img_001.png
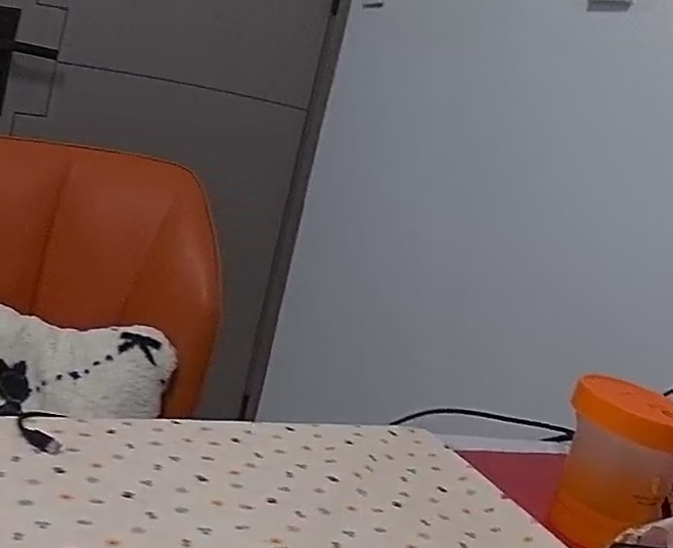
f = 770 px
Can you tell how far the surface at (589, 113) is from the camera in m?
1.16 m
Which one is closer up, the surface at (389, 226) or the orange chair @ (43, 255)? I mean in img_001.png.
the orange chair @ (43, 255)
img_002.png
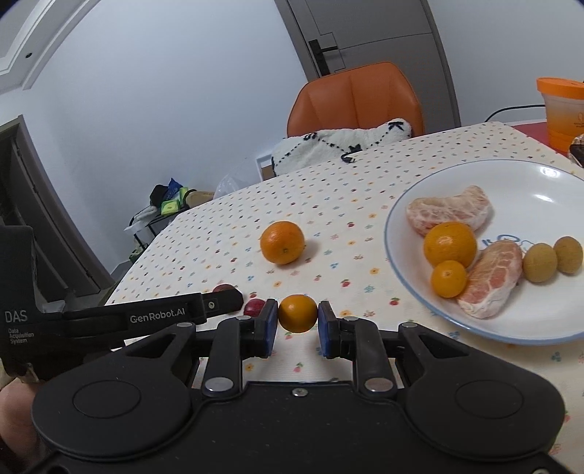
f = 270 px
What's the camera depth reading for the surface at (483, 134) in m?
0.37 m
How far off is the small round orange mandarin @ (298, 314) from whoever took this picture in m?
0.13 m
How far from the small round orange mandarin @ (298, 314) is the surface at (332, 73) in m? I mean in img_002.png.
1.64 m
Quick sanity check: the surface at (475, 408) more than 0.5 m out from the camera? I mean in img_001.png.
yes
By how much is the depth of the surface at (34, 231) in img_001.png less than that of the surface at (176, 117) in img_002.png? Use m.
0.70 m
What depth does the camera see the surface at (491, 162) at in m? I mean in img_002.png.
0.22 m
